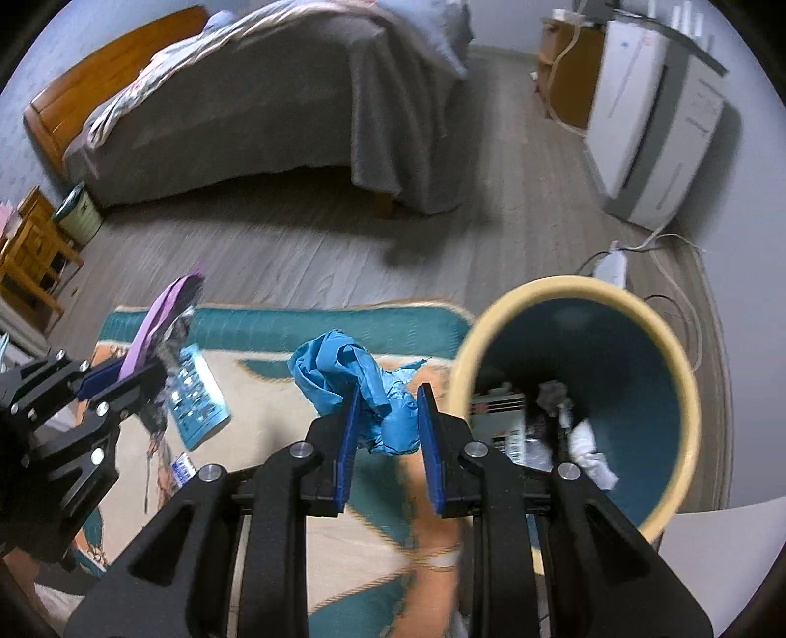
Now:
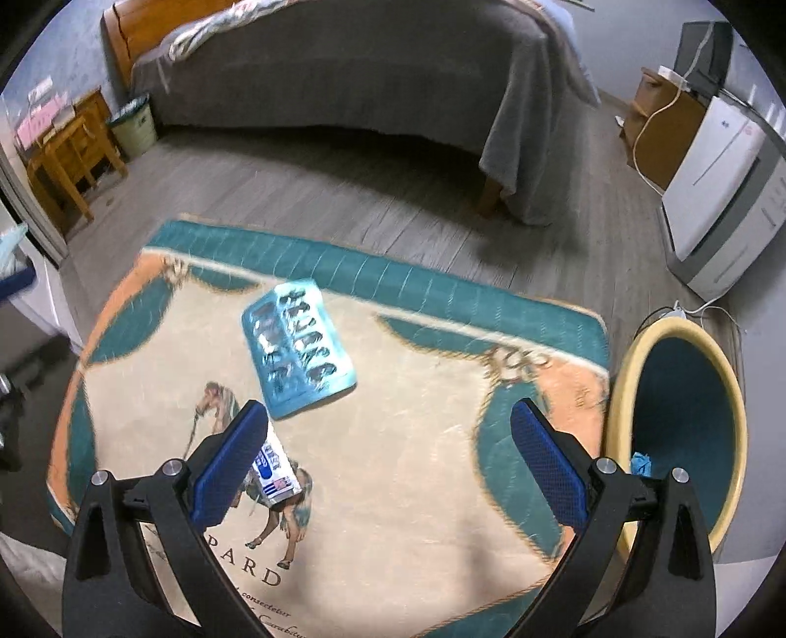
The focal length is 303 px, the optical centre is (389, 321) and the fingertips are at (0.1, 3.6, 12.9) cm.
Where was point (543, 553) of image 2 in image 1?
[396, 544]
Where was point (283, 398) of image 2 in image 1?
[189, 434]
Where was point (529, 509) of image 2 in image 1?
[373, 503]
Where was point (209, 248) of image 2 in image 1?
[135, 333]
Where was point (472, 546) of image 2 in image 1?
[334, 537]
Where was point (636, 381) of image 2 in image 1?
[474, 364]
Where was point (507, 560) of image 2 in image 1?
[365, 549]
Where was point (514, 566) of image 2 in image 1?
[373, 555]
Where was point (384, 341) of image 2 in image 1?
[244, 379]
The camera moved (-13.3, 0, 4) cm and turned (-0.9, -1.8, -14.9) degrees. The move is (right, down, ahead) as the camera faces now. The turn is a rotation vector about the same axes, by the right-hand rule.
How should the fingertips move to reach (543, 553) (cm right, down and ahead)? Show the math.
In image 1: (396, 544)
Lens distortion: too large to triangulate
Depth by eye ≈ 13.8 cm
Right of the camera ≈ 10.3 cm
Down from the camera ≈ 15.6 cm
From the fingertips = (right, down, depth) − fingertips = (10.3, 15.6, 13.8) − (0.1, 3.6, 12.9) = (10.2, 12.0, 0.9) cm
If I closed now, would that point be between the fingertips? no
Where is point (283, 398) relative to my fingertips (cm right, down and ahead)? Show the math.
In image 1: (189, 434)
Lens distortion: too large to triangulate
Depth by eye ≈ 20.0 cm
Right of the camera ≈ -7.5 cm
Down from the camera ≈ 5.4 cm
From the fingertips = (right, down, depth) − fingertips = (-7.5, 5.4, 20.0) − (0.1, 3.6, 12.9) = (-7.6, 1.8, 7.1) cm
If I closed now, would that point be between the fingertips? no
